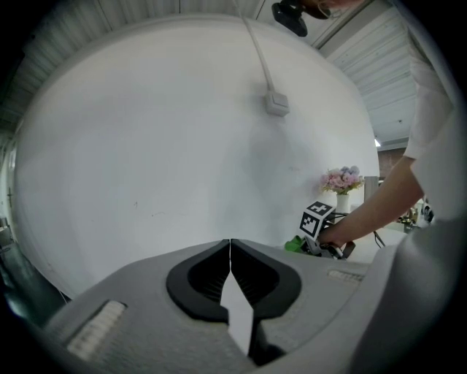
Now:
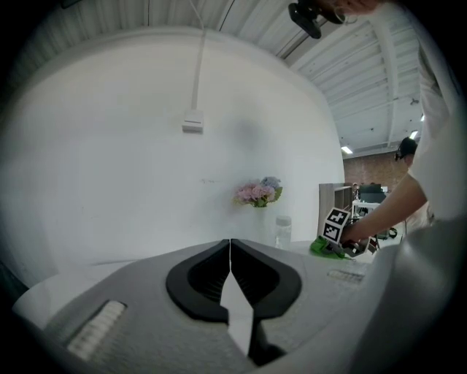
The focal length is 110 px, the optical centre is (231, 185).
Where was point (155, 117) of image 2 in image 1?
[234, 96]
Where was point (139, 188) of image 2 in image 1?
[227, 175]
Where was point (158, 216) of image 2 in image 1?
[249, 208]
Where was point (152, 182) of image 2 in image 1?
[243, 169]
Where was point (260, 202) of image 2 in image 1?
[346, 190]
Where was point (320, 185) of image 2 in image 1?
[365, 177]
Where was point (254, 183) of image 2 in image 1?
[339, 172]
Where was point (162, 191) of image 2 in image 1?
[254, 179]
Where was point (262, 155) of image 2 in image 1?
[329, 146]
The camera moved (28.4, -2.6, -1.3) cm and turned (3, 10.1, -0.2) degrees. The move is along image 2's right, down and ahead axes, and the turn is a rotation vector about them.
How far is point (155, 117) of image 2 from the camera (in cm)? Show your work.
In image 1: (234, 96)
Lens distortion: too large to triangulate
Depth by eye ≈ 38.0 cm
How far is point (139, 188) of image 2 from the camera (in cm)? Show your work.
In image 1: (227, 175)
Lens distortion: too large to triangulate
Depth by eye ≈ 35.8 cm
